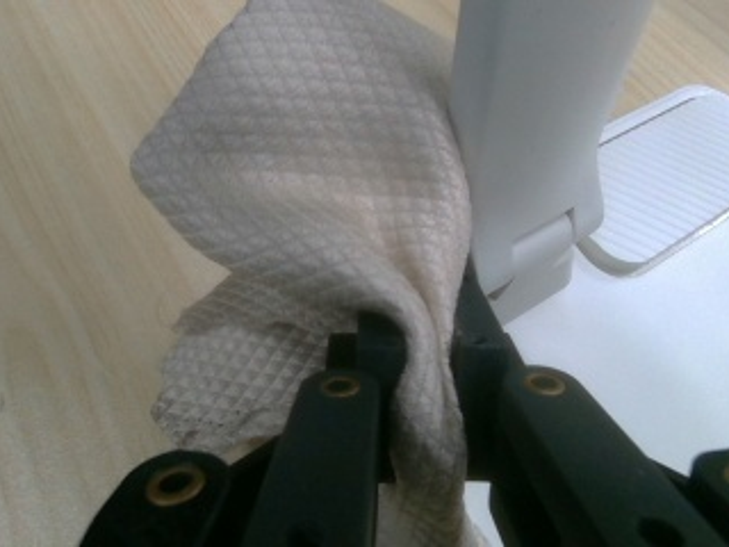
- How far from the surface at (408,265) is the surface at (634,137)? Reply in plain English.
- The direct distance between the surface at (634,137) and the surface at (408,265) works out to 11.8cm.
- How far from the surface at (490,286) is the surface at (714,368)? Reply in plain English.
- The direct distance between the surface at (714,368) and the surface at (490,286) works out to 7.5cm.
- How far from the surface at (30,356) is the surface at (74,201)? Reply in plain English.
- The direct distance between the surface at (74,201) and the surface at (30,356) works out to 4.7cm.
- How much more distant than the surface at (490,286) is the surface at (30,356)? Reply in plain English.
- The surface at (30,356) sits deeper in the scene than the surface at (490,286), by 2.4cm.
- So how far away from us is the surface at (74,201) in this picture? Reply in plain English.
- Judging by eye, the surface at (74,201) is 14.7cm from the camera.
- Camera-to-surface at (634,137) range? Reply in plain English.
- The camera is separated from the surface at (634,137) by 15.5cm.
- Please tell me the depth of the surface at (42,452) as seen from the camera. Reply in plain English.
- The camera's distance to the surface at (42,452) comes out to 11.6cm.
